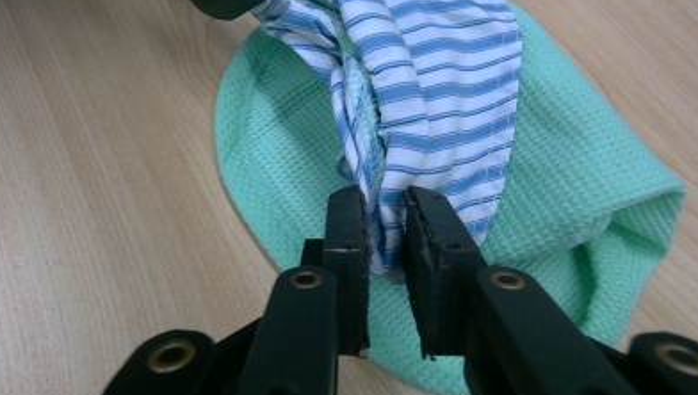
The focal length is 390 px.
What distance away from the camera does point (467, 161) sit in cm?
10.9

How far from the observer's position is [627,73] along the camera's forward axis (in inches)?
6.98

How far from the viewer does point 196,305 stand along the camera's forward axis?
127 millimetres

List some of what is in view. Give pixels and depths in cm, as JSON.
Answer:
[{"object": "green cloth", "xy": [579, 194], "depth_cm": 12.0}]

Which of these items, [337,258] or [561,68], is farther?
[561,68]

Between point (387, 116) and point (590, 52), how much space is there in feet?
0.475

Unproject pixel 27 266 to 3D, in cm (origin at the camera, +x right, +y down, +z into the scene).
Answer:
(-10.6, 2.3, 12.8)

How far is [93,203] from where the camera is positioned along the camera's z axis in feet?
0.450

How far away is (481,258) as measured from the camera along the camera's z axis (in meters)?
0.072

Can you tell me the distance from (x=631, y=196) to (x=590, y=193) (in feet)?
0.038

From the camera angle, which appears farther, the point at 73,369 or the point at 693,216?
the point at 693,216

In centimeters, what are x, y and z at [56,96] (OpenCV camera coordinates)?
(-11.5, -4.0, 15.1)

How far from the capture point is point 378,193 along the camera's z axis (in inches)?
3.67

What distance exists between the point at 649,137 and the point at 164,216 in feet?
0.655

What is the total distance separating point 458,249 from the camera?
7.2 cm

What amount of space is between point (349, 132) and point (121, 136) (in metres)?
0.102

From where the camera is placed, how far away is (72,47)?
0.527ft

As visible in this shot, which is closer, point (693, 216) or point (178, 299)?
point (178, 299)
